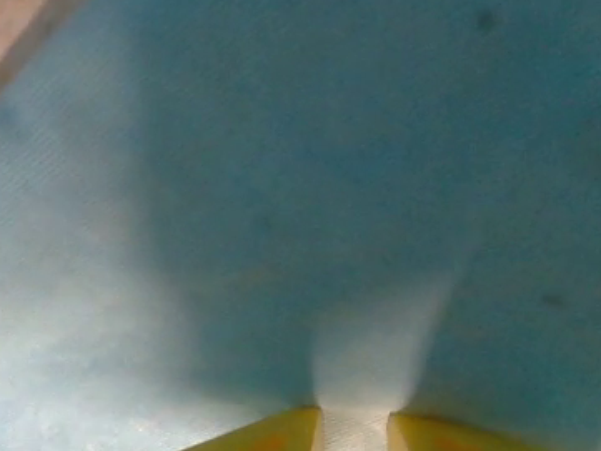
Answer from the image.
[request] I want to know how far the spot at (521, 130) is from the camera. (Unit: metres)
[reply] about 0.063 metres
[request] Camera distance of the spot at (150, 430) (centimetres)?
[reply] about 10.7 centimetres
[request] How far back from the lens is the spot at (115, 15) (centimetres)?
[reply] about 6.8 centimetres
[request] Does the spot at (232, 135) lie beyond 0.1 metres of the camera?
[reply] no
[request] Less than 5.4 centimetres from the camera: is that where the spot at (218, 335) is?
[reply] no
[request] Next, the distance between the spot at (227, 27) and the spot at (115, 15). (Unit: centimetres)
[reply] about 1.2 centimetres
